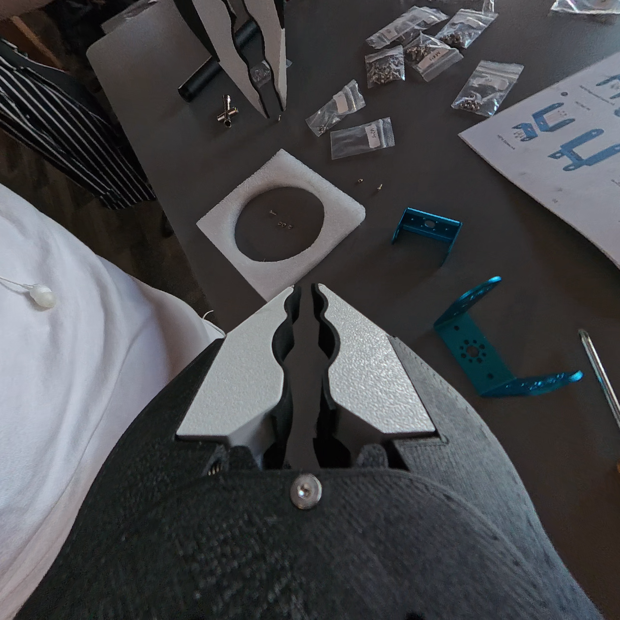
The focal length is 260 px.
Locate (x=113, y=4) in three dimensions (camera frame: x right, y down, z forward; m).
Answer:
(-1.292, -2.011, 1.710)

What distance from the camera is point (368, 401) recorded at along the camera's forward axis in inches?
2.84

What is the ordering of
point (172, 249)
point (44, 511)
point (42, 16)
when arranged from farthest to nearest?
point (42, 16) → point (172, 249) → point (44, 511)

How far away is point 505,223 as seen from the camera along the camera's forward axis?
0.21m

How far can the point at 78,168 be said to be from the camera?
112.9cm

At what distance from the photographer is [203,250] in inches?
10.25

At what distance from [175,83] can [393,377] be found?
493mm

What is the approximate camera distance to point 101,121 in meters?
1.14

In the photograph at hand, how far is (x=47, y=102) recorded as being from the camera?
1.00m

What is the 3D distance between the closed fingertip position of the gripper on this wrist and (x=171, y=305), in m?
0.21

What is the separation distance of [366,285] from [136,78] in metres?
0.48

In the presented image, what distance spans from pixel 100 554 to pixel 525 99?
38.6 cm

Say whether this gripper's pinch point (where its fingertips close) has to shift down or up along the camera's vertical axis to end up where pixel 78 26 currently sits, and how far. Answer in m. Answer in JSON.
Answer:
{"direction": "up", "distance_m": 1.984}

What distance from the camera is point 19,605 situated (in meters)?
0.15

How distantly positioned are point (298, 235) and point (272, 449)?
0.18m

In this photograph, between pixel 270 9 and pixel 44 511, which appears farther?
pixel 270 9

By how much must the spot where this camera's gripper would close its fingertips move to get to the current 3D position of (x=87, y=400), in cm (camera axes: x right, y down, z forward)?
(-15.2, 7.6, 2.7)

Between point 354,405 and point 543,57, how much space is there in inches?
15.32

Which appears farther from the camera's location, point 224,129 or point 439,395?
point 224,129

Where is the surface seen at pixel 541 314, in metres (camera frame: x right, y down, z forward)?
(0.161, 0.003, 0.181)

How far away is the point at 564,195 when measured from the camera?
0.20 m

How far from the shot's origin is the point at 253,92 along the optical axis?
0.27m

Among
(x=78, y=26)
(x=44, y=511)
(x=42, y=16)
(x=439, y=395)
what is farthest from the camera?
(x=42, y=16)

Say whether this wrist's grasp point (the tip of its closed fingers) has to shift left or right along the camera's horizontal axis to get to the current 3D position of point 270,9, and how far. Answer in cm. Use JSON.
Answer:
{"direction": "left", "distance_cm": 3.3}

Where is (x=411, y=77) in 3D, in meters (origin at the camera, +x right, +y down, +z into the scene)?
(0.108, -0.249, 0.279)

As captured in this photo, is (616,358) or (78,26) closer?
(616,358)

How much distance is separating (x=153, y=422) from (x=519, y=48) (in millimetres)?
432
